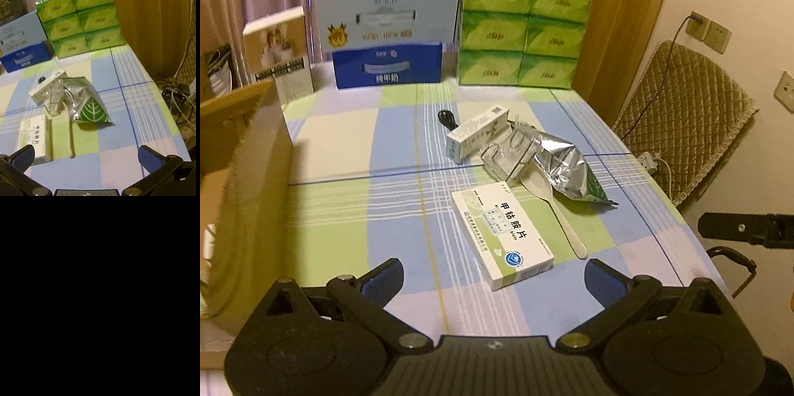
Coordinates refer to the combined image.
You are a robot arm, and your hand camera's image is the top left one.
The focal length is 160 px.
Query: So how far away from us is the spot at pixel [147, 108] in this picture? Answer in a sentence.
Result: The distance from the camera to the spot at pixel [147, 108] is 349 mm.
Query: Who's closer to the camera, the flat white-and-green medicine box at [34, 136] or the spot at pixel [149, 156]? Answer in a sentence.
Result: In this photo, of the flat white-and-green medicine box at [34, 136] and the spot at pixel [149, 156], the one closer to the camera is the spot at pixel [149, 156].
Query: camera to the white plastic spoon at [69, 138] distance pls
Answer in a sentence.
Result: The white plastic spoon at [69, 138] sits 333 mm from the camera.
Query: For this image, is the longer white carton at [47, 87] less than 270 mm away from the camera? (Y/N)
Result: N
